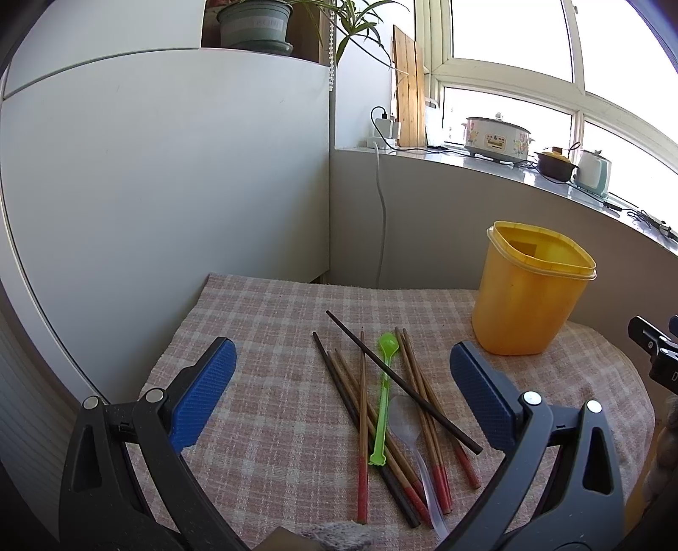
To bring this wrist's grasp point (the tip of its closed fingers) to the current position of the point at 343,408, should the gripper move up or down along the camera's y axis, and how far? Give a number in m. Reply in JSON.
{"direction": "down", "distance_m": 0.098}

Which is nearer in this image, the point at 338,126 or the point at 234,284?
the point at 234,284

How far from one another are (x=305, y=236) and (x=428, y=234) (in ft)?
0.851

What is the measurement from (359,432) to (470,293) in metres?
0.292

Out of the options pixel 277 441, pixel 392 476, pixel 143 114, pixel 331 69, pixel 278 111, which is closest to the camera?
pixel 392 476

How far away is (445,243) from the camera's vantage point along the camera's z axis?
1.585 feet

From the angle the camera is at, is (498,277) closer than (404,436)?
No

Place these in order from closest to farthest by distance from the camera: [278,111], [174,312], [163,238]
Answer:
[163,238]
[174,312]
[278,111]

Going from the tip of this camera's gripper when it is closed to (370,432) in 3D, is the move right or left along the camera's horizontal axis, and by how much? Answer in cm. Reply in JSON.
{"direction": "right", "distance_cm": 2.7}

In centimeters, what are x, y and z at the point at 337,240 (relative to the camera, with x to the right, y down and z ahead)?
(-0.8, -6.6, 62.5)

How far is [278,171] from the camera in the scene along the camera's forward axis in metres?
0.443

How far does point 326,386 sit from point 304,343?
0.065 metres

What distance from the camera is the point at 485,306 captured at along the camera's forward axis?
27.8 cm

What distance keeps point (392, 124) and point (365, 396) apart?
2.124ft

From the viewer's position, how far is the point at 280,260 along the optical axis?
0.519 metres

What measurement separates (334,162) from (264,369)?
0.447 m

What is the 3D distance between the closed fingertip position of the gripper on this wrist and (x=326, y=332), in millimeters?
188

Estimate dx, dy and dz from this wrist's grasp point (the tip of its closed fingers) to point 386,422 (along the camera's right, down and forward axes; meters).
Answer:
(0.041, 0.103, 0.073)

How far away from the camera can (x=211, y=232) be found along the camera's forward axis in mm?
369

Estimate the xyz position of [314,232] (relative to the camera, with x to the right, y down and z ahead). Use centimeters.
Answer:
(-5.9, -8.0, 58.2)

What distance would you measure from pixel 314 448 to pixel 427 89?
4.150 feet

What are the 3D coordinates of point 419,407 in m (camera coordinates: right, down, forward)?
(0.075, 0.132, 0.215)

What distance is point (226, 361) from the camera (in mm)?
95

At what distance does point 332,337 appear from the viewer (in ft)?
1.004

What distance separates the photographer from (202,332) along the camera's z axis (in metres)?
0.296

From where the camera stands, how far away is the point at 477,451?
6.35 inches

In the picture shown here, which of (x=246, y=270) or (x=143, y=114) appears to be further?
(x=246, y=270)
